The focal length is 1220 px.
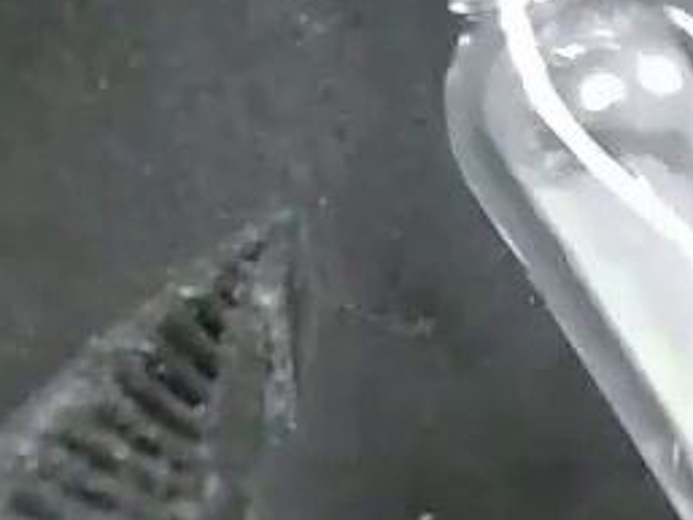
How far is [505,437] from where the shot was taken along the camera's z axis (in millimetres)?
193

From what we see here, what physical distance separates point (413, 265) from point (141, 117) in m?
0.045

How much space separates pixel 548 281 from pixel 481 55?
38 millimetres

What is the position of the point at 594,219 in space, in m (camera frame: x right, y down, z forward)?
(0.037, -0.006, 0.180)

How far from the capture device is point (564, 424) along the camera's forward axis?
0.194 m

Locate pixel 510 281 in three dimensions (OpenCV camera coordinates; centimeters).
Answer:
(2.5, 0.3, 18.5)

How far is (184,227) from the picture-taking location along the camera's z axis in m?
0.173

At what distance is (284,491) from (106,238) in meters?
0.047

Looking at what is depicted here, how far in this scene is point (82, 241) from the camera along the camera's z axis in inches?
6.73

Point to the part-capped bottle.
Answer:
[664, 138]

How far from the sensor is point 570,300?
0.187 metres

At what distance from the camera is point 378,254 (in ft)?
0.589

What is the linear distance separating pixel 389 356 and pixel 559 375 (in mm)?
28

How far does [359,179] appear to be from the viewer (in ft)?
0.575

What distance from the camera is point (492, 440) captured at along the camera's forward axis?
19.3 cm
